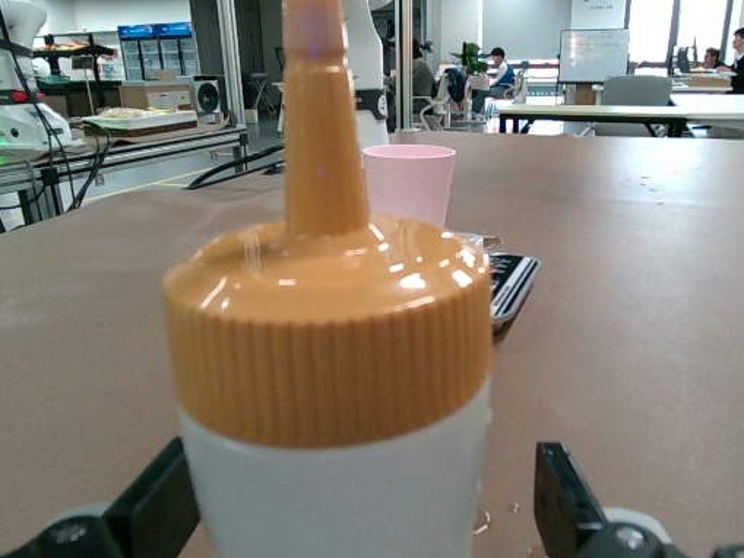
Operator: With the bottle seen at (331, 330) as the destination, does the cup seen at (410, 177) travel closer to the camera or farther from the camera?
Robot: closer
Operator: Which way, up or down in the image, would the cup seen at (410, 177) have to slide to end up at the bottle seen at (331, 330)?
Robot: down
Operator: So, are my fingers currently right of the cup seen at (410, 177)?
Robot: no
